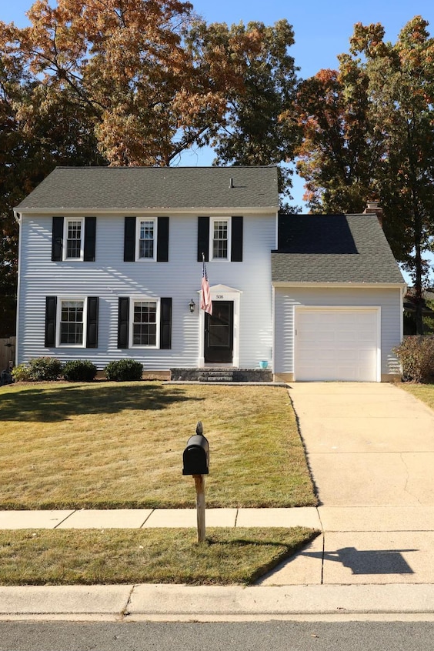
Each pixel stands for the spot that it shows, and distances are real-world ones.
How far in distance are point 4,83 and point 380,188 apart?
20230mm

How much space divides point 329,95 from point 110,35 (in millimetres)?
12246

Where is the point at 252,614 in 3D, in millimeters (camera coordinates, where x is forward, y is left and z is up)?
(4884, -273, -2203)

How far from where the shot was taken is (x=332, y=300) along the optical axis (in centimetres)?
2003

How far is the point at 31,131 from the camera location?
3182cm

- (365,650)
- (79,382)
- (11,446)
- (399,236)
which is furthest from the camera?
(399,236)

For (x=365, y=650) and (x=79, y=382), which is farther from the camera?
(x=79, y=382)

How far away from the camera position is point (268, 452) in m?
10.1

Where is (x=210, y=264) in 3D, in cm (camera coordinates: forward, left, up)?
(2132, 22, 204)

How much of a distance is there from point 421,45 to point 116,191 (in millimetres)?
20316

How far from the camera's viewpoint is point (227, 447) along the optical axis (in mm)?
10472

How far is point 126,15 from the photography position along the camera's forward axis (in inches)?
1337

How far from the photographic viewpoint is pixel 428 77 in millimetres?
32297

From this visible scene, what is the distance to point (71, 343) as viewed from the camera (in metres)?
21.8

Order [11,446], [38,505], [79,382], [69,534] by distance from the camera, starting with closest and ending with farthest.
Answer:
[69,534]
[38,505]
[11,446]
[79,382]

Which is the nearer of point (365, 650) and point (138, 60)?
point (365, 650)

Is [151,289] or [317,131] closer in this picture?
[151,289]

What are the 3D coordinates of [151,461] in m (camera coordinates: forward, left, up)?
(9.68, 0.98, -2.05)

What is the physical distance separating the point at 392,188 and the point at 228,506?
27.2m

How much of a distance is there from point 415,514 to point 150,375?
49.0 ft

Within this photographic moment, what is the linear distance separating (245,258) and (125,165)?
1238 cm

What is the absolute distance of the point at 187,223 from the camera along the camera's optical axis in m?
21.6

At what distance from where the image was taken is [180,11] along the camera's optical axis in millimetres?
34752
